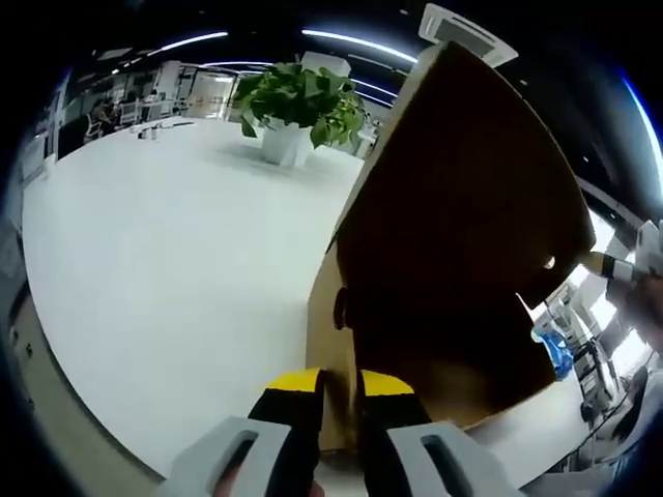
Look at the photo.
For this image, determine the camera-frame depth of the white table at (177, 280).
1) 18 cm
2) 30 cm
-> 1) 18 cm
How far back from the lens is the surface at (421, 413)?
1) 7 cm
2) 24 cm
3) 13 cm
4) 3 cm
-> 1) 7 cm
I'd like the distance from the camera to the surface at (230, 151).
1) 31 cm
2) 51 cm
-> 2) 51 cm
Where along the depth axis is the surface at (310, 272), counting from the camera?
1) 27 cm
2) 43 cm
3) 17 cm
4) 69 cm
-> 1) 27 cm
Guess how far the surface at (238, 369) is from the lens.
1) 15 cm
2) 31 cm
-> 1) 15 cm
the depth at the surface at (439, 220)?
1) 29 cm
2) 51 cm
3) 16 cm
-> 3) 16 cm
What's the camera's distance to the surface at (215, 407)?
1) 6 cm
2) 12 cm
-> 2) 12 cm
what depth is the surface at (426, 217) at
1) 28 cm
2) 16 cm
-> 2) 16 cm
